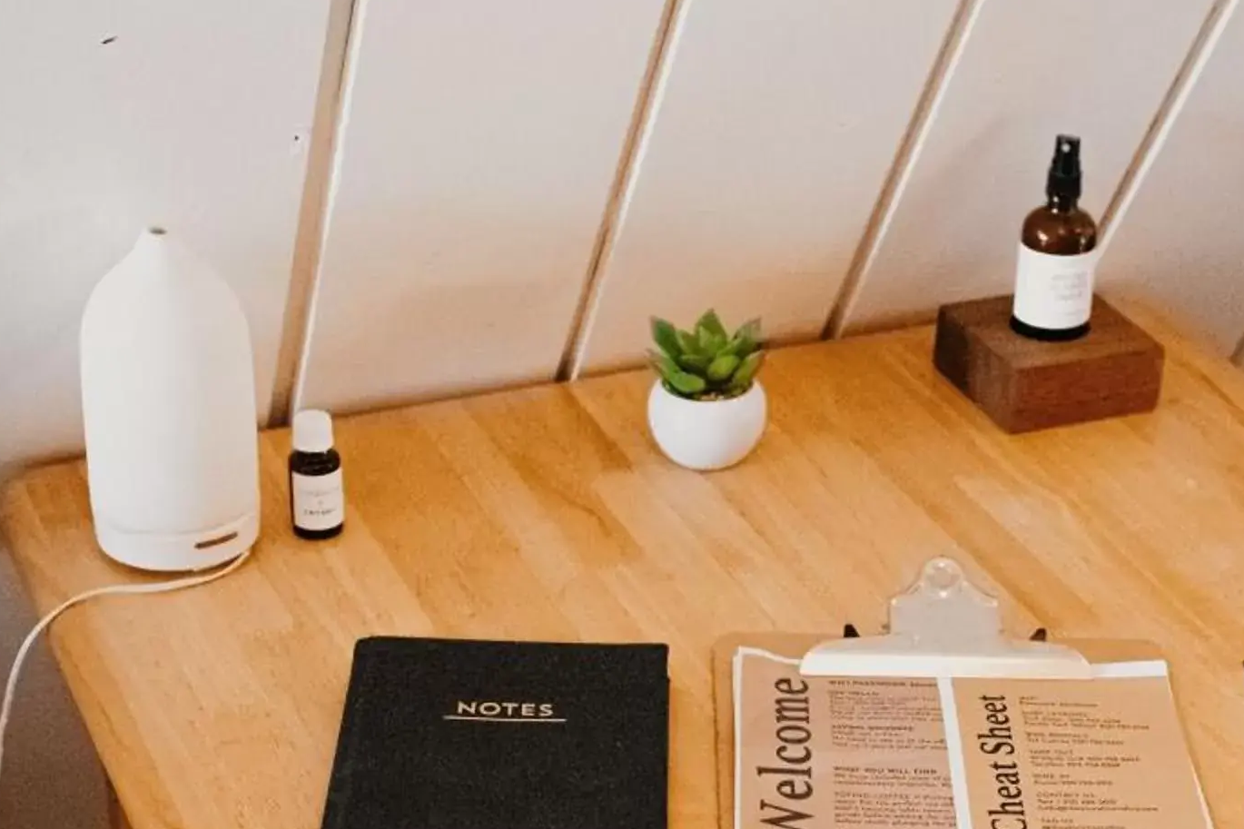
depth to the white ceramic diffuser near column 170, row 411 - 1.69 metres
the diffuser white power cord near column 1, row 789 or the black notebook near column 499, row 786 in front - The black notebook
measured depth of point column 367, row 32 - 1.70 metres
